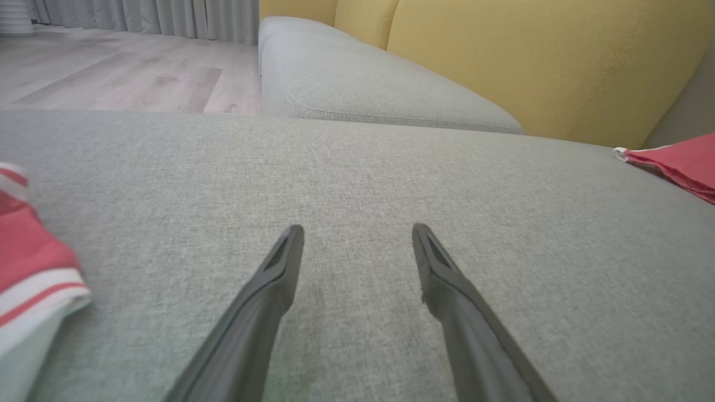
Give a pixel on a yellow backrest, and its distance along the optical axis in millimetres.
(x=530, y=61), 651 mm
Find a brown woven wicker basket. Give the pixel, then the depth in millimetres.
I don't see the brown woven wicker basket anywhere in the frame.
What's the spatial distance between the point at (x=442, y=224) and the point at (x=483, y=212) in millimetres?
approximately 36 mm
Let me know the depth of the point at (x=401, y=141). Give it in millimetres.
approximately 254 mm
